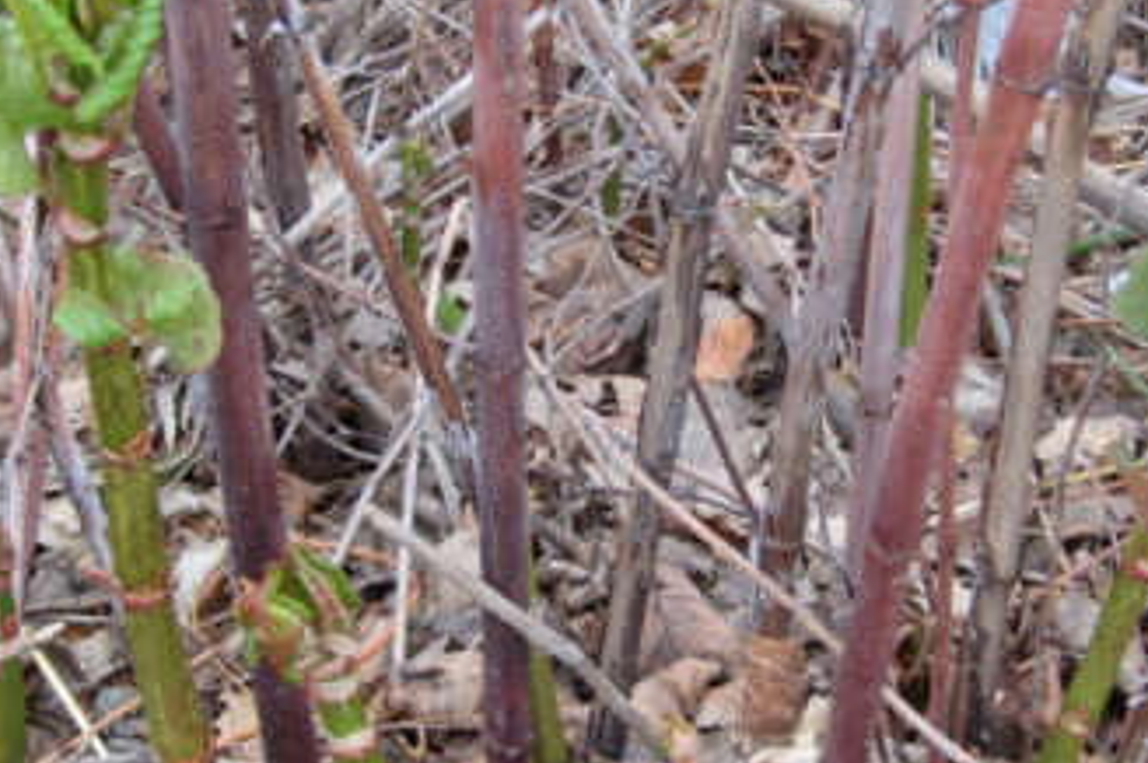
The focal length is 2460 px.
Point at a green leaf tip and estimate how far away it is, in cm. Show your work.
Pixel: (173, 306)
Endpoints: (124, 246), (215, 358)
Apparent span = sqrt((215 - 124)^2 + (358 - 246)^2) = 144 px
Actual span ≈ 4.3 cm
Depth = focal length * actual span / apparent span = 2460 * 4.3 / 144 = 73.5 cm
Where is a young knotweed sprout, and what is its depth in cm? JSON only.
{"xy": [113, 288], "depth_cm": 73.7}
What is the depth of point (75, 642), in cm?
110.8
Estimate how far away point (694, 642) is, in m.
1.099
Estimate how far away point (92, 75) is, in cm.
70.5
